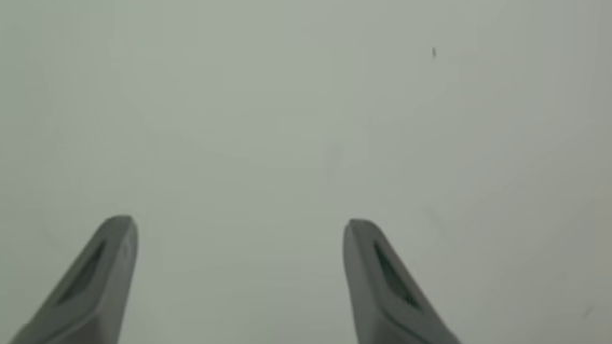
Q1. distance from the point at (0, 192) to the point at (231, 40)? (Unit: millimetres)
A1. 321 mm.

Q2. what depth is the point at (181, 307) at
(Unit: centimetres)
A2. 58.9 cm.

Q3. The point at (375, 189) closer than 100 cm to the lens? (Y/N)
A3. Y.

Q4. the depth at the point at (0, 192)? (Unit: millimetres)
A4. 570 mm.

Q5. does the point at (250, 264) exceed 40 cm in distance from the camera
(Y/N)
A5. Y.

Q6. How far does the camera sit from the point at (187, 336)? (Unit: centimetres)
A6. 59.9 cm.

